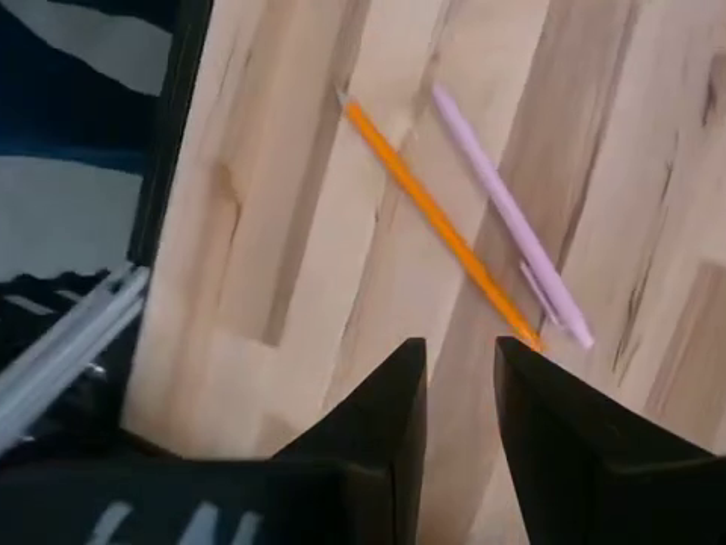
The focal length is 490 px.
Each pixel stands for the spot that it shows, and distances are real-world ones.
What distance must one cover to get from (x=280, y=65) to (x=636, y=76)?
0.181 metres

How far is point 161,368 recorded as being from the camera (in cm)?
32.1

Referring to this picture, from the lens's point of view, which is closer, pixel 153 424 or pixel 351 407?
pixel 351 407

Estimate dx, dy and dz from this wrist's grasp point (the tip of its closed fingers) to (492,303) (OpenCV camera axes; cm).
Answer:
(4.2, -0.4, 13.2)

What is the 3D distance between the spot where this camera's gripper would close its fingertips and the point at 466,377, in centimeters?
14.7

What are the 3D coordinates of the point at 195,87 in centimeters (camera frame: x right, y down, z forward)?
(-9.6, -10.7, 29.7)

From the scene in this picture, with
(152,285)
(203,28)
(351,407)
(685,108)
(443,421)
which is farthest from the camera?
(152,285)

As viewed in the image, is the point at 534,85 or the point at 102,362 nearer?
the point at 534,85

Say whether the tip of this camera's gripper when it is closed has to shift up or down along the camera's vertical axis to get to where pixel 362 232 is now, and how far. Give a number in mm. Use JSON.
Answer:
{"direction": "up", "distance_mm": 40}

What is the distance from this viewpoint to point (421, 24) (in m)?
0.243

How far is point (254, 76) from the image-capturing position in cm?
28.1

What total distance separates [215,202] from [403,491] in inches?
10.07

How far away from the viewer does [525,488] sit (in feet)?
0.269

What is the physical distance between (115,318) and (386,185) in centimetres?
18.8

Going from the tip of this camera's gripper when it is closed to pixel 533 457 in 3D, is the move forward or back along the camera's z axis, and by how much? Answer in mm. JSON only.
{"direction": "back", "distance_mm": 29}

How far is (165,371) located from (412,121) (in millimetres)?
213

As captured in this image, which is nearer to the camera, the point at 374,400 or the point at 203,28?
the point at 374,400

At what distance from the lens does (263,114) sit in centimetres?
28.0

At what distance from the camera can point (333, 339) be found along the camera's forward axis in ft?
0.899

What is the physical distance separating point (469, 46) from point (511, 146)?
2.10 inches

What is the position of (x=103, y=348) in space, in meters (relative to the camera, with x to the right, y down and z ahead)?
(-0.158, 0.047, 0.320)

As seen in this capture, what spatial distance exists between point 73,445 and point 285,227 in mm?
216

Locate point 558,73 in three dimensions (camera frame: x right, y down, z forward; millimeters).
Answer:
(92, -93, 220)

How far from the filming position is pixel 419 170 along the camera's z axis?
0.249 metres

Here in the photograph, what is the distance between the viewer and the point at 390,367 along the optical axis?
8.8 cm

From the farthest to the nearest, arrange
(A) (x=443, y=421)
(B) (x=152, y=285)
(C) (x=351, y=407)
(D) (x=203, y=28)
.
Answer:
1. (B) (x=152, y=285)
2. (D) (x=203, y=28)
3. (A) (x=443, y=421)
4. (C) (x=351, y=407)

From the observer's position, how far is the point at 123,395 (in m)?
0.333
